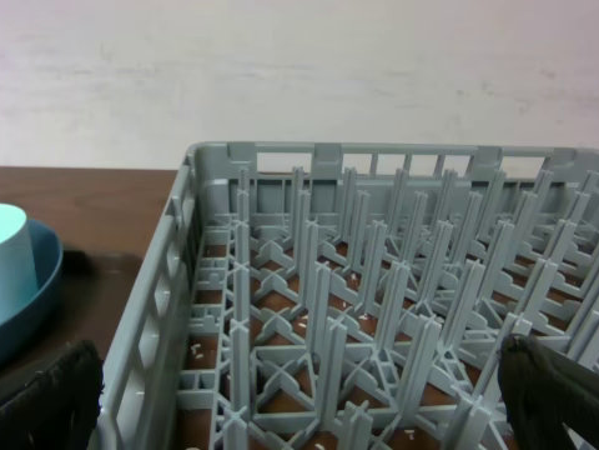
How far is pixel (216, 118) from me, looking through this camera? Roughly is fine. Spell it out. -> fifty-seven centimetres
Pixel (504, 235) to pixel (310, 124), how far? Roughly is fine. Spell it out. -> thirty-two centimetres
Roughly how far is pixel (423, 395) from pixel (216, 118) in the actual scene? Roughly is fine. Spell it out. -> forty-four centimetres
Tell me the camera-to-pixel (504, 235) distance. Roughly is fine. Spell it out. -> thirty-four centimetres
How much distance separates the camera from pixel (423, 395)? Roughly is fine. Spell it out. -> twenty-eight centimetres
